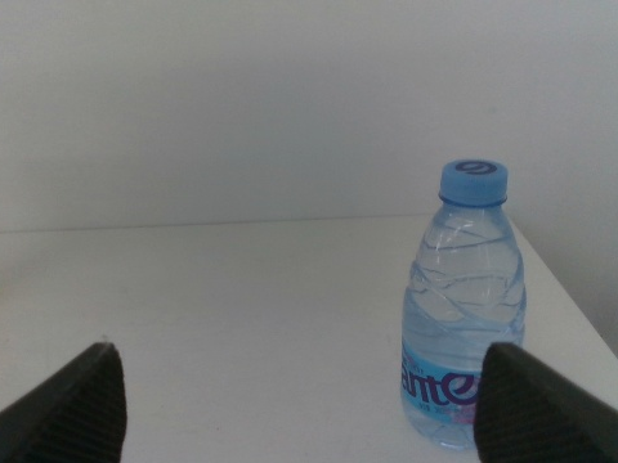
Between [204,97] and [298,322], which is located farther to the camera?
[204,97]

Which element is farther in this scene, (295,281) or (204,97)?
(204,97)

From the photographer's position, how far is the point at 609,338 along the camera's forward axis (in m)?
0.72

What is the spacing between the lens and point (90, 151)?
0.61 metres

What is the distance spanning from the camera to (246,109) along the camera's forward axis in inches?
23.40

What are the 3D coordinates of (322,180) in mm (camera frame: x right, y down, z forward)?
(14, -55, 632)

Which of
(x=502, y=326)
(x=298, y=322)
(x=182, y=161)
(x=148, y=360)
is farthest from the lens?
(x=182, y=161)

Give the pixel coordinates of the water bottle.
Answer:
(464,301)

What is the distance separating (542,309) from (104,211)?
0.45 m

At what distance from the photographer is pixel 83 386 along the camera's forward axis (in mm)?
94

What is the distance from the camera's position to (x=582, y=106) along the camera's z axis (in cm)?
60.1

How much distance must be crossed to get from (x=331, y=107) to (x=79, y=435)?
531 mm

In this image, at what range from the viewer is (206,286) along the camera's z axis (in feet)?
1.68

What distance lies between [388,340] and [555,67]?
0.33 metres

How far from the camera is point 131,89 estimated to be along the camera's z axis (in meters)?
0.58

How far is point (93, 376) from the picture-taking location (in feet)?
0.32

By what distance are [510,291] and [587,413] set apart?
0.22m

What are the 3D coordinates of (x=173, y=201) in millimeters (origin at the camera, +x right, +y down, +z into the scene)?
(-151, -34, 638)
